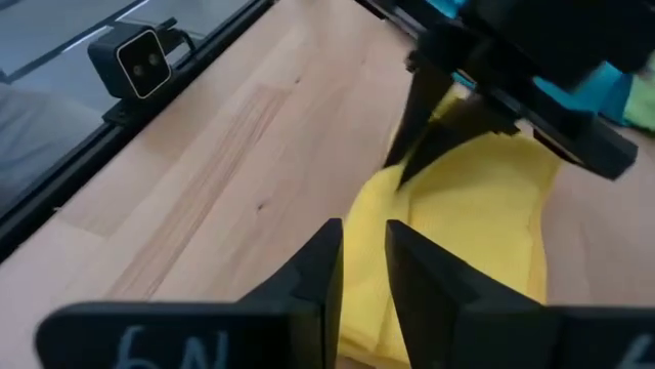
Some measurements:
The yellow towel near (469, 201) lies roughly 14.2 cm from the fingertips.
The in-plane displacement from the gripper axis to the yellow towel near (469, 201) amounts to 8.4 cm to the right and 3.4 cm down.
